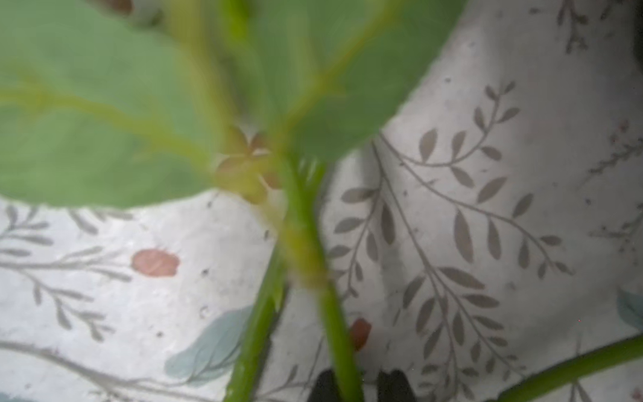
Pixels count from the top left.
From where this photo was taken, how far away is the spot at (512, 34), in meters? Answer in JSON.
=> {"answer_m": 0.082}
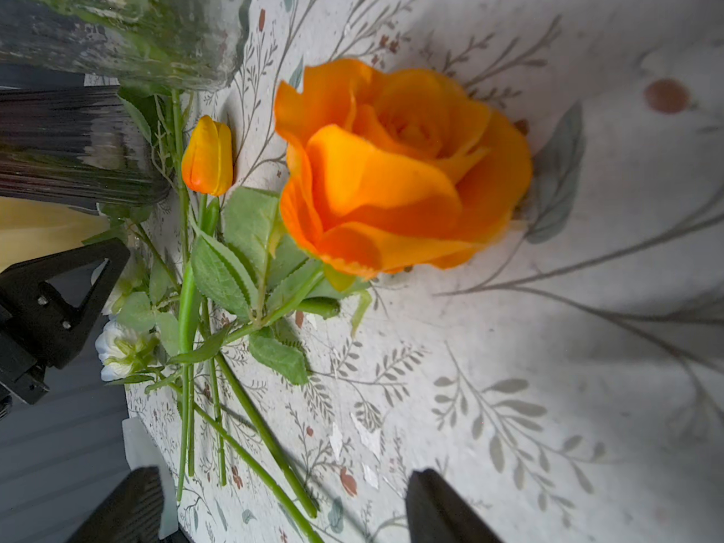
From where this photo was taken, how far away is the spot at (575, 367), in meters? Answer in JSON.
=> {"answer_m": 0.114}
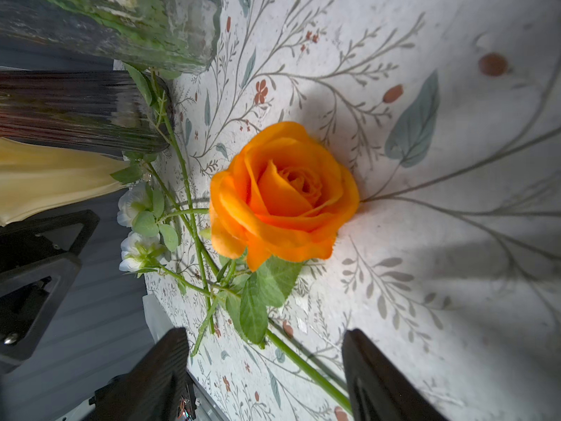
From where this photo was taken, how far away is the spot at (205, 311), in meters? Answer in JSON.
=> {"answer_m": 0.325}
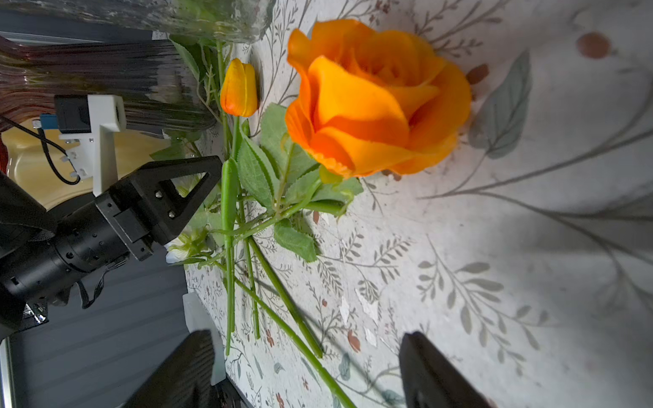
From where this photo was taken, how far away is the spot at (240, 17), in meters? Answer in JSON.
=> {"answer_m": 0.204}
